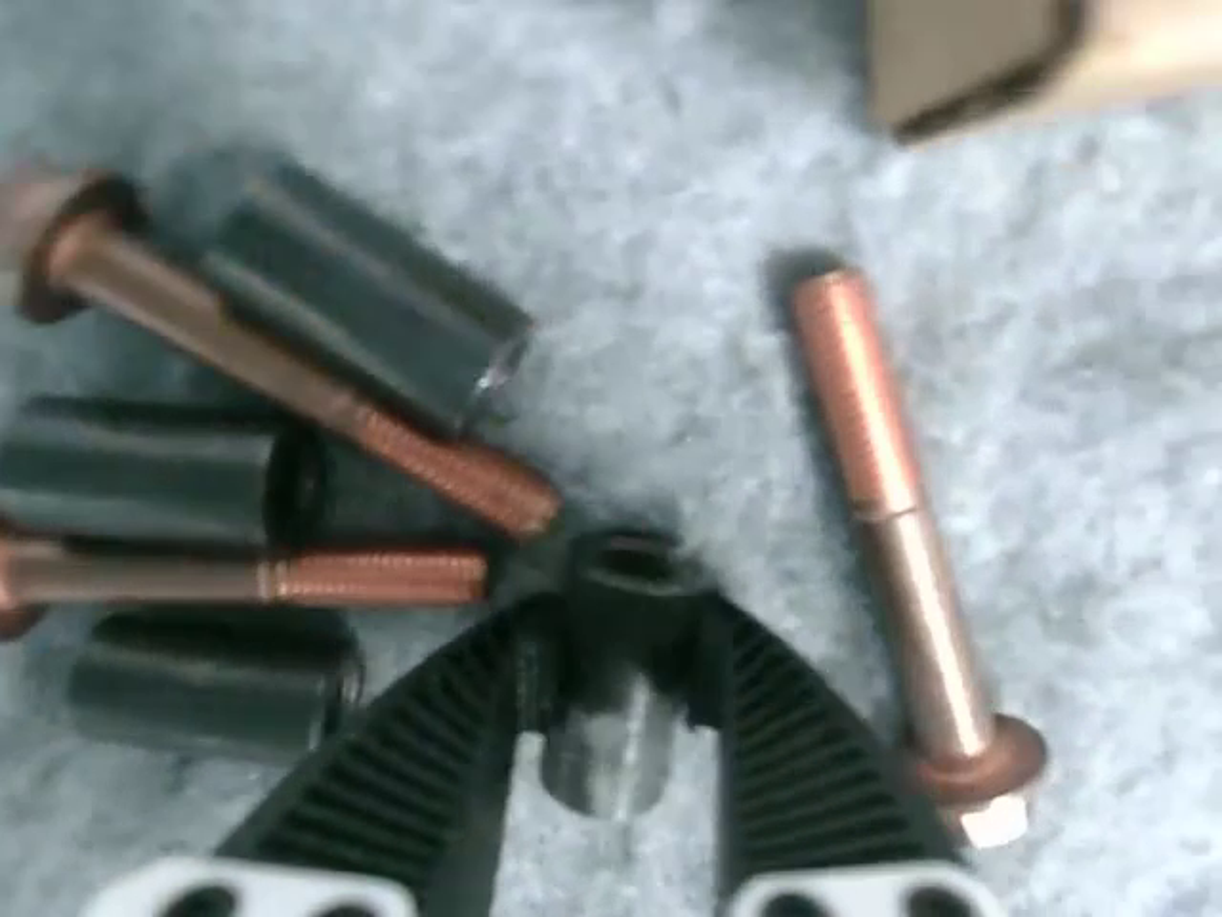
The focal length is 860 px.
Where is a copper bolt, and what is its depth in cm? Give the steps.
Pixel: (978, 759)
Opposite edges: (798, 285), (1011, 839)
Size in the image = √((1011 - 798)² + (839 - 285)²) = 594 px
Physical size ≈ 7.3 cm
Depth = focal length · physical size / size in the image = 860 · 7.3 / 594 = 10.6 cm
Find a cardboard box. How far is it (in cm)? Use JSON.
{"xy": [957, 65], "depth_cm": 7.4}
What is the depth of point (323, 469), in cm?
10.8
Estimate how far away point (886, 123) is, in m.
0.09
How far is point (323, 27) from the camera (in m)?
0.09
